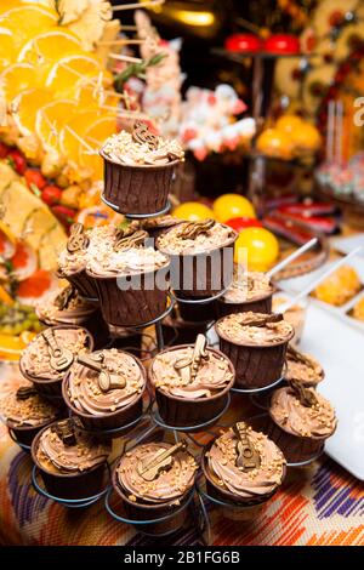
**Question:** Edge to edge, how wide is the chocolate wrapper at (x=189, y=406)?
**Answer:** Approximately 2.4 inches.

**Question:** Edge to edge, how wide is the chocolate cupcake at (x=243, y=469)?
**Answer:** Approximately 2.5 inches.

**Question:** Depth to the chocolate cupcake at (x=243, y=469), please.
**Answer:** Approximately 25.4 inches.

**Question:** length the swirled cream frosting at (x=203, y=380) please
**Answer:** Approximately 2.5 inches.

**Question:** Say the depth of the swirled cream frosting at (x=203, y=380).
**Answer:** Approximately 25.1 inches.

